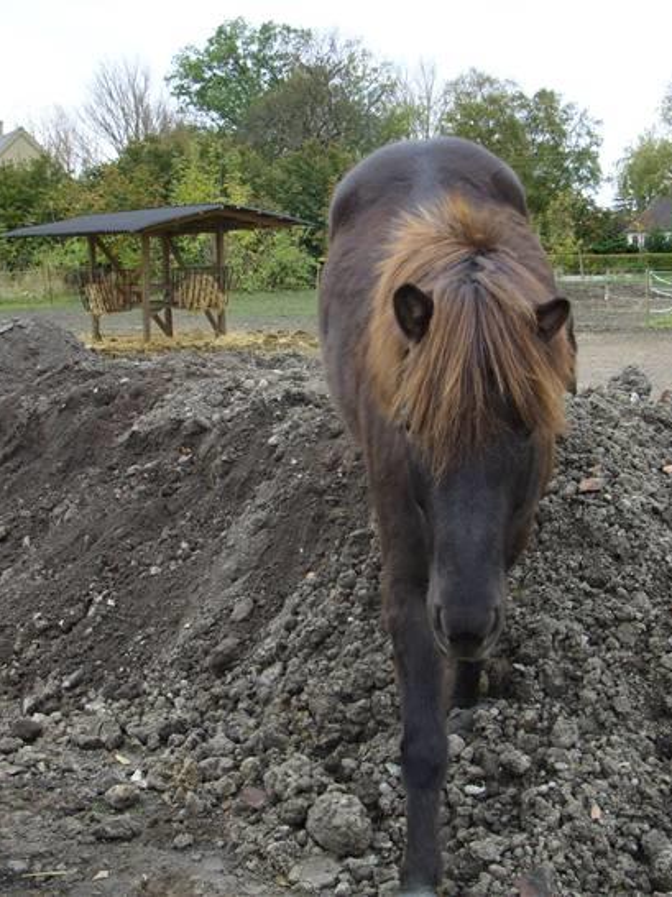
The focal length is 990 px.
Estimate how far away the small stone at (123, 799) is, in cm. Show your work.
Edges: (103, 797), (140, 797)
Real size ≈ 13.5 cm
Size in the image = 140 − 103 = 37 px
Depth = focal length × real size / size in the image = 990 × 13.5 / 37 = 361.2 cm
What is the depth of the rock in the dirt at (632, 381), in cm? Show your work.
Edges: (606, 386), (652, 386)
Real size ≈ 29.8 cm
Size in the image = 652 − 606 = 46 px
Depth = focal length × real size / size in the image = 990 × 29.8 / 46 = 641.3 cm
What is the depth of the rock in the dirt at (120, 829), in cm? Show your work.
Edges: (93, 831), (141, 827)
Real size ≈ 16.8 cm
Size in the image = √((141 − 93)² + (831 − 827)²) = 48 px
Depth = focal length × real size / size in the image = 990 × 16.8 / 48 = 346.5 cm
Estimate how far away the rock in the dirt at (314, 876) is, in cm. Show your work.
Edges: (288, 873), (340, 873)
Real size ≈ 16.3 cm
Size in the image = 340 − 288 = 52 px
Depth = focal length × real size / size in the image = 990 × 16.3 / 52 = 310.3 cm
